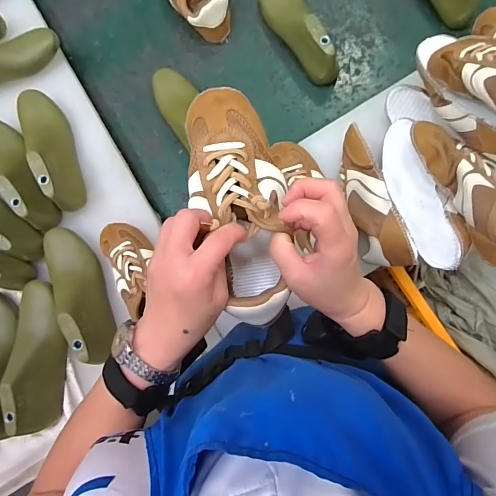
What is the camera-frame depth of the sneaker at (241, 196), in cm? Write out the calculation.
Edge pixels: (230, 88), (245, 323)
Physical span parallel to the image plane ≈ 21.2 cm
Span in the image = √((245 - 230)² + (323 - 88)²) = 235 px
Focal length ≈ 370 px
Distance = focal length × physical span / span in the image = 370 × 21.2 / 235 = 33.4 cm
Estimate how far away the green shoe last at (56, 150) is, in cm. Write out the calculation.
Edge pixels: (35, 89), (63, 211)
Physical span parallel to the image plane ≈ 20.8 cm
Span in the image = √((63 - 35)² + (211 - 89)²) = 125 px
Distance = focal length × physical span / span in the image = 370 × 20.8 / 125 = 61.6 cm
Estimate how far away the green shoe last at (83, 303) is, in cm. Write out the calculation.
Edge pixels: (63, 227), (96, 364)
Physical span parallel to the image plane ≈ 21.9 cm
Span in the image = √((96 - 63)² + (364 - 227)²) = 141 px
Distance = focal length × physical span / span in the image = 370 × 21.9 / 141 = 57.5 cm
